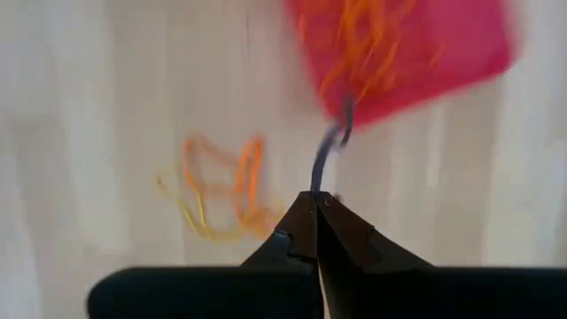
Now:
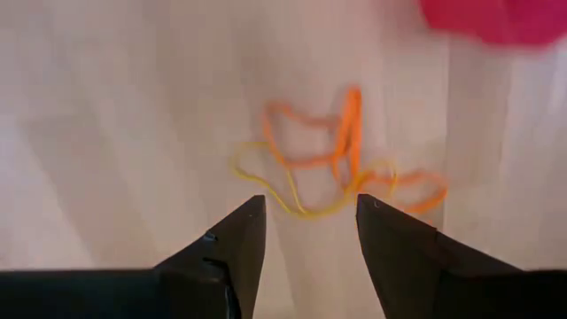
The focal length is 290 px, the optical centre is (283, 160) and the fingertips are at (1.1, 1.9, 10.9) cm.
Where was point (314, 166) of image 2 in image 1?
[220, 196]
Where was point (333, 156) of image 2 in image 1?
[236, 191]
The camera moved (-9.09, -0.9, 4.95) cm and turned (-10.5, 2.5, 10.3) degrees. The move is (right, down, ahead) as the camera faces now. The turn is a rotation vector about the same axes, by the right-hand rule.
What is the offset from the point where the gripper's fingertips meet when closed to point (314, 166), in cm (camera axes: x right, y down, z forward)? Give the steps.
Same point in image 1: (220, 196)
Lens distortion: small
Without the rotation = (220, 196) rotated by (10.5, -2.5, -10.3) degrees = (210, 155)
Parallax in x = 210 - 314 = -104 px
Pixels from centre = 210 - 283 = -73 px
Depth = (focal length × move right - pixels from centre × move ahead) / parallax = (290 × (-9.09) - (-73) × 4.95) / (-104) = (-2636.1 - (-361.35)) / (-104) = -2274.75 / (-104) = 21.9 cm
Right of the camera = (x - centre x) × depth / focal length = (314 - 283) × 21.9 / 290 = 2.3 cm
Down from the camera = (y - centre y) × depth / focal length = (166 - 160) × 21.9 / 290 = 0.5 cm
From the fingertips = (right, down, depth) - fingertips = (2.3, 0.5, 21.9) - (1.1, 1.9, 10.9) = (1.2, -1.4, 11.0) cm
Would the fingertips close on that exact spot? no
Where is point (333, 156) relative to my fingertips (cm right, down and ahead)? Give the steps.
Same point in image 1: (236, 191)
Lens distortion: small
Without the rotation = (236, 191) rotated by (10.5, -2.5, -10.3) degrees = (225, 147)
Parallax in x = 225 - 333 = -108 px
Pixels from centre = 225 - 283 = -58 px
Depth = (focal length × move right - pixels from centre × move ahead) / parallax = (290 × (-9.09) - (-58) × 4.95) / (-108) = (-2636.1 - (-287.1)) / (-108) = -2349 / (-108) = 21.8 cm
Right of the camera = (x - centre x) × depth / focal length = (333 - 283) × 21.8 / 290 = 3.8 cm
Down from the camera = (y - centre y) × depth / focal length = (156 - 160) × 21.8 / 290 = -0.3 cm
From the fingertips = (right, down, depth) - fingertips = (3.8, -0.3, 21.8) - (1.1, 1.9, 10.9) = (2.7, -2.2, 10.9) cm
Would the fingertips close on that exact spot? no
